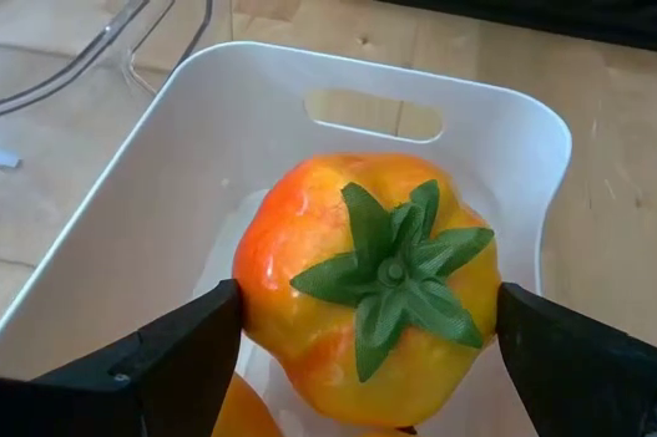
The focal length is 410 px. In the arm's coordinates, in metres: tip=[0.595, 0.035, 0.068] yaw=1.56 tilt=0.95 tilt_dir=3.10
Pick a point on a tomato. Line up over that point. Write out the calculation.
Tomato: at (367, 273)
Going straight down, the gripper lands at: (373, 299)
Offset right in the picture ~ -0.003 m
Offset up in the picture ~ -0.002 m
Picture right, in the arm's axes = (cos(yaw), sin(yaw)) = (cos(1.56), sin(1.56)) = (0.011, 1.000)
Picture up, in the arm's axes = (-sin(yaw), cos(yaw)) = (-1.000, 0.011)
Move = offset right * picture right + offset up * picture up = -0.003 * (0.011, 1.000) + (-0.002) * (-1.000, 0.011) = (0.002, -0.003) m
Target = tip + move = (0.595, 0.035) + (0.002, -0.003) = (0.597, 0.032) m
Length of the move = sqrt(0.002**2 + (-0.003)**2) = 0.004 m
Lined up before the move (within 0.02 m)? 0.004 < 0.02, so yes
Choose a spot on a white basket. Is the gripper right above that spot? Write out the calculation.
White basket: at (226, 131)
Going straight down, the gripper lands at: (373, 299)
Offset right in the picture ~ -0.055 m
Offset up in the picture ~ 0.081 m
Picture right, in the arm's axes = (cos(yaw), sin(yaw)) = (cos(1.56), sin(1.56)) = (0.011, 1.000)
Picture up, in the arm's axes = (-sin(yaw), cos(yaw)) = (-1.000, 0.011)
Move = offset right * picture right + offset up * picture up = -0.055 * (0.011, 1.000) + 0.081 * (-1.000, 0.011) = (-0.082, -0.054) m
Target = tip + move = (0.595, 0.035) + (-0.082, -0.054) = (0.513, -0.019) m
Length of the move = sqrt((-0.082)**2 + (-0.054)**2) = 0.098 m
Lined up (within 0.02 m)? 0.098 >= 0.02, so no
